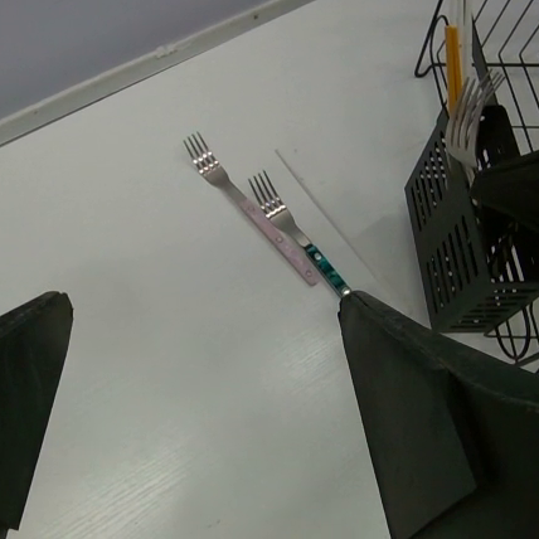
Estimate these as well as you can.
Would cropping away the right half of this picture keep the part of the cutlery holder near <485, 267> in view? no
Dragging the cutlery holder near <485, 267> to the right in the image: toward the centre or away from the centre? away from the centre
